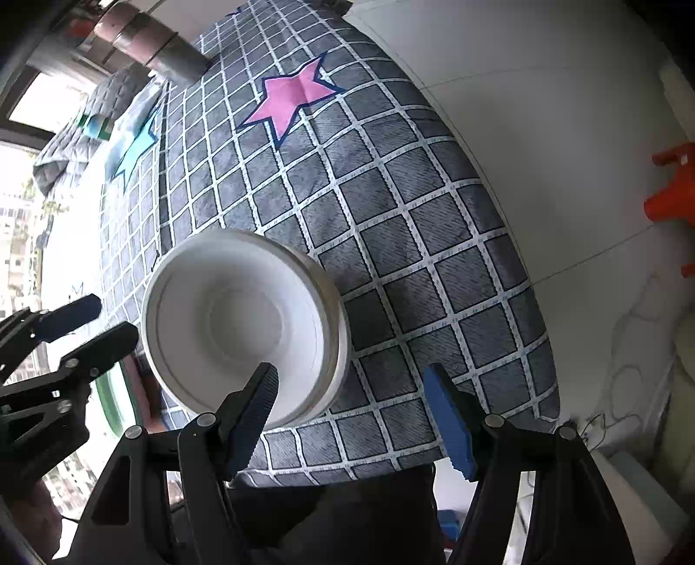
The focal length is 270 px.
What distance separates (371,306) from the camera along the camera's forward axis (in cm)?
19.4

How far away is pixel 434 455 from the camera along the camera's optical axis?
17.4 centimetres

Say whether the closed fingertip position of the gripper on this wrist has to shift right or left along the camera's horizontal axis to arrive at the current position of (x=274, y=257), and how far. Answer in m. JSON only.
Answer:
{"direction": "left", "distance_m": 0.044}

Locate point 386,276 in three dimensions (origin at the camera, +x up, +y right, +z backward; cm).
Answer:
(1.4, 2.6, -19.1)

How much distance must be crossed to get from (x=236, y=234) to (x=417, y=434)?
18.7 centimetres

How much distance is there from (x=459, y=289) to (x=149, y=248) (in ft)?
1.176

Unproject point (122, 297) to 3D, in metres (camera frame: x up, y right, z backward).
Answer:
(-0.004, -0.348, -0.300)

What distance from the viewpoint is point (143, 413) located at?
26.1 cm

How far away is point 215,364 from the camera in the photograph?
17.7 centimetres

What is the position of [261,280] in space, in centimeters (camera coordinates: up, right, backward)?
(1.0, -5.8, -17.1)

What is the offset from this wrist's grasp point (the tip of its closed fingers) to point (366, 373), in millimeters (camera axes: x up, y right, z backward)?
(-22, 11, -65)

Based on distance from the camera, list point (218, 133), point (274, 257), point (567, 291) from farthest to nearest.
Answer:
point (567, 291) → point (218, 133) → point (274, 257)

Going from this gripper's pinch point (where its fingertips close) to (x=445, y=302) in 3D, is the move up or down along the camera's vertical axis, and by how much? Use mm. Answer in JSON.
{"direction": "up", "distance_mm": 31}

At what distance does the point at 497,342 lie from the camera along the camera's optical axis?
16.7 centimetres

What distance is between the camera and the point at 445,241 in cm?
17.7

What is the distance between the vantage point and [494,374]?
0.546ft

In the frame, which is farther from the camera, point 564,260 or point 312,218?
point 564,260

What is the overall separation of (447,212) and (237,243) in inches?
5.58

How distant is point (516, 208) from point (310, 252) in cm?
71.1

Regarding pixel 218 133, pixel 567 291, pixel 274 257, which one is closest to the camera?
pixel 274 257

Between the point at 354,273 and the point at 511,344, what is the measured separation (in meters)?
0.127

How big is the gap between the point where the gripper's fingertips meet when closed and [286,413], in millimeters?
62

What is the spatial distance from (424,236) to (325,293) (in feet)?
0.273

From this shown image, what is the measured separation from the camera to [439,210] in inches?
7.01

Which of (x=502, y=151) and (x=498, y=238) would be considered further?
(x=502, y=151)

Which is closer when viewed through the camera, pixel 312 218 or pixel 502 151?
pixel 312 218

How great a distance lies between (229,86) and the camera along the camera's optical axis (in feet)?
0.803
